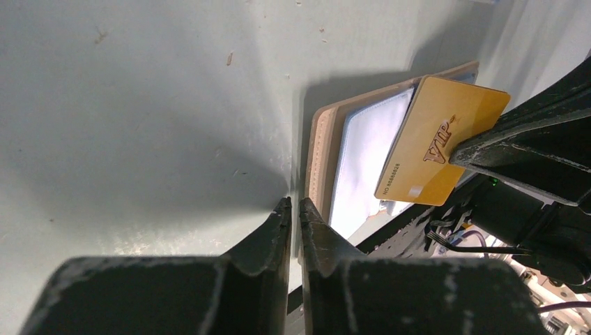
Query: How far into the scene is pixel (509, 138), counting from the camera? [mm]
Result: About 176 millimetres
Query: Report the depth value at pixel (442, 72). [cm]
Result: About 18.9 centimetres
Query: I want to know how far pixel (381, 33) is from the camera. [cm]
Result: About 13.8 centimetres
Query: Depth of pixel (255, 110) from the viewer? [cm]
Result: About 11.3 centimetres
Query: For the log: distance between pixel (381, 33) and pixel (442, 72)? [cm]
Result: About 7.3 centimetres
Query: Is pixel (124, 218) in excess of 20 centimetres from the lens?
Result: No
